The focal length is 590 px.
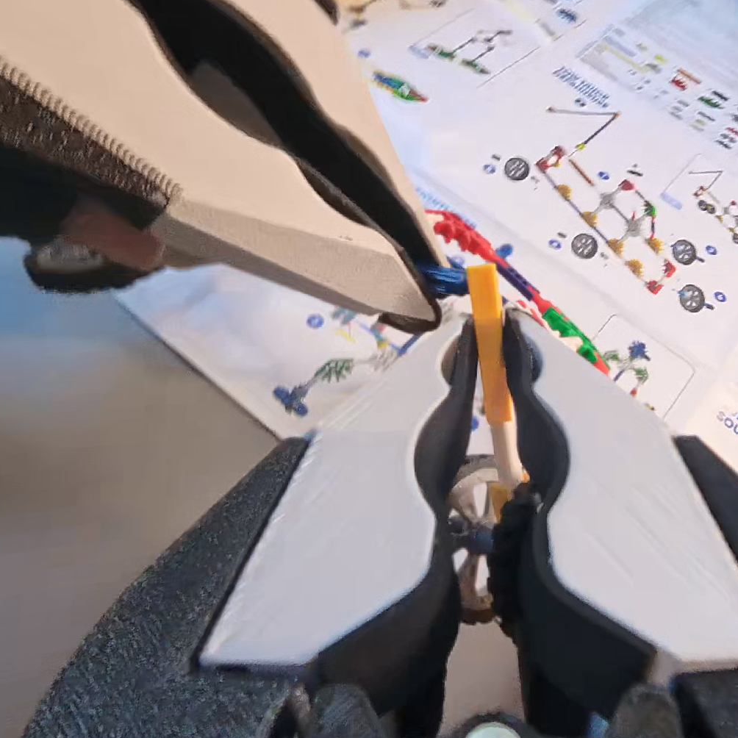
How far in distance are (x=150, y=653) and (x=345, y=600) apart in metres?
0.021

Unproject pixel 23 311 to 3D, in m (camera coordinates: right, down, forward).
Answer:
(-0.125, -0.021, 0.262)

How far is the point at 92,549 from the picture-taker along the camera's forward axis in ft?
0.708

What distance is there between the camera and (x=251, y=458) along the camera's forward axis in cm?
23.0

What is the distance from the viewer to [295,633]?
0.226 ft

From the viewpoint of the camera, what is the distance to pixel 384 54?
1.144ft

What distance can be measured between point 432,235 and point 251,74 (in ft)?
0.164

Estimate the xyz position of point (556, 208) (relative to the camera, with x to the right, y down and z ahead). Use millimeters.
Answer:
(99, -83, 292)

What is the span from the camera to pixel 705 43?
14.45 inches

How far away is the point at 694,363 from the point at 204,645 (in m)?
0.244

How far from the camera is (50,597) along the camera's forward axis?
0.685 ft

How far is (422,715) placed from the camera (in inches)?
7.23

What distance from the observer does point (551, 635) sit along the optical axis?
0.069 meters

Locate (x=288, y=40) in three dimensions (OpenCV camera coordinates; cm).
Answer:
(-1.4, -6.8, 13.0)

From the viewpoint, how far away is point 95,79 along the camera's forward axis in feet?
0.357
